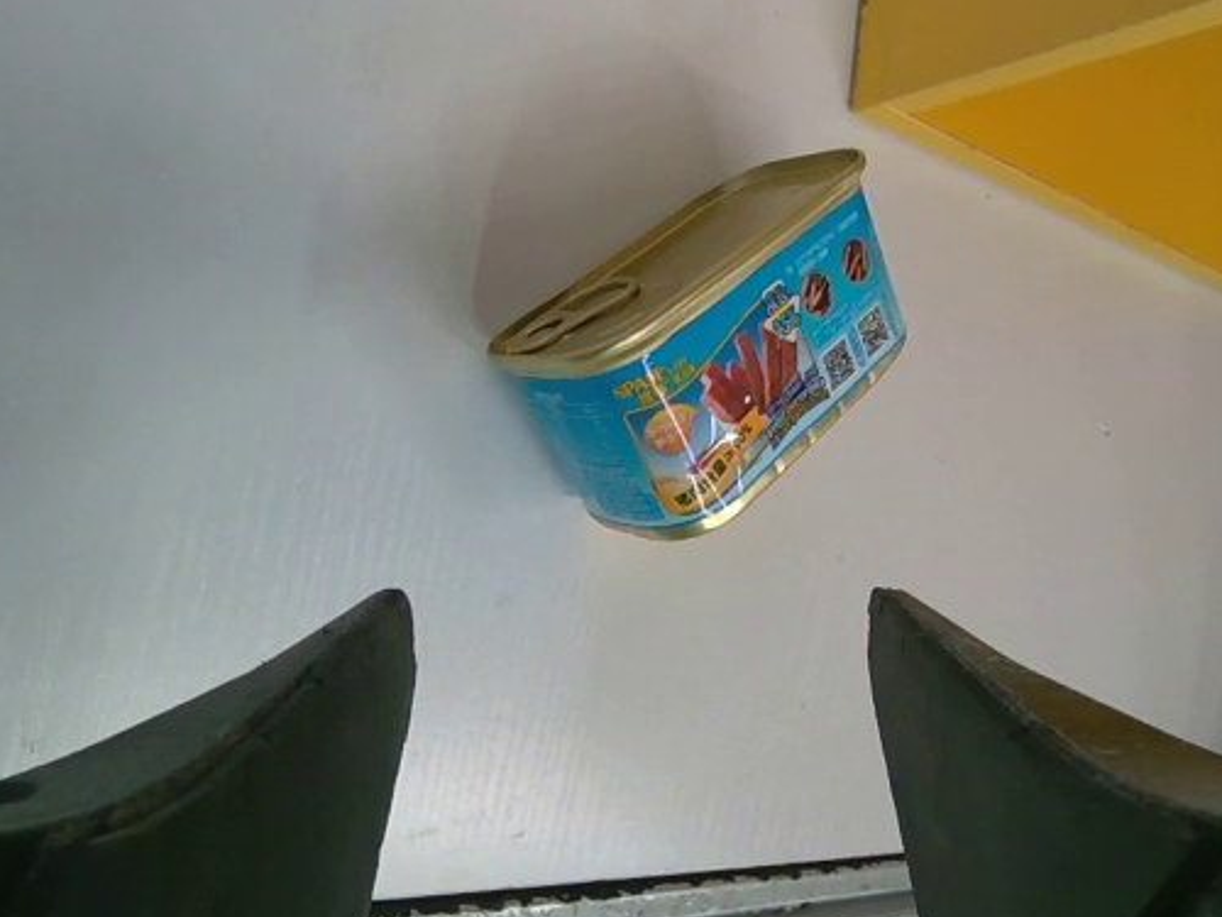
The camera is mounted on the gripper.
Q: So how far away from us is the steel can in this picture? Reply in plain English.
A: The depth at the steel can is 20.1 cm.
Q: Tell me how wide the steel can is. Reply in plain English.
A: The span of the steel can from edge to edge is 9.3 cm.
